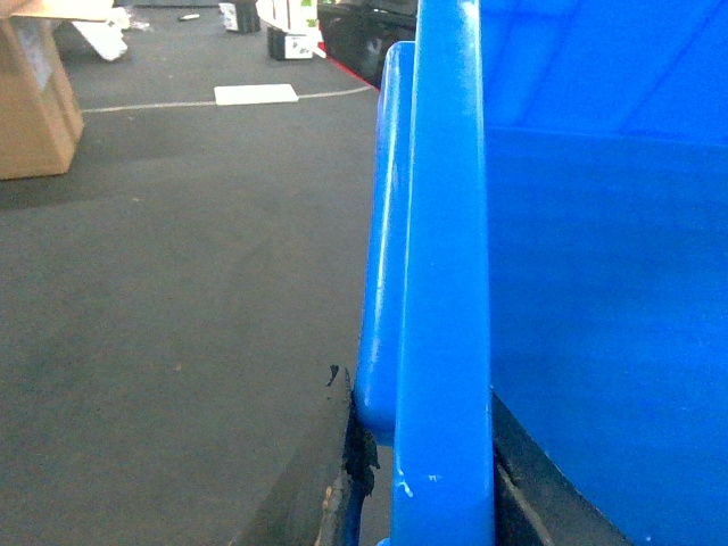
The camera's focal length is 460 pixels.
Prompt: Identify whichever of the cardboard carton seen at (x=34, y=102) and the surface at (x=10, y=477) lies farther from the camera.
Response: The cardboard carton seen at (x=34, y=102).

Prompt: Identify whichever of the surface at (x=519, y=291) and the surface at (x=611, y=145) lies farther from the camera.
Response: The surface at (x=611, y=145).

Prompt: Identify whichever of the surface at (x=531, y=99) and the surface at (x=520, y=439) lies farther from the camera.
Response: The surface at (x=531, y=99).

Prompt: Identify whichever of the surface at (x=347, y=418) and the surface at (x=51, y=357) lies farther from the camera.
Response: The surface at (x=51, y=357).

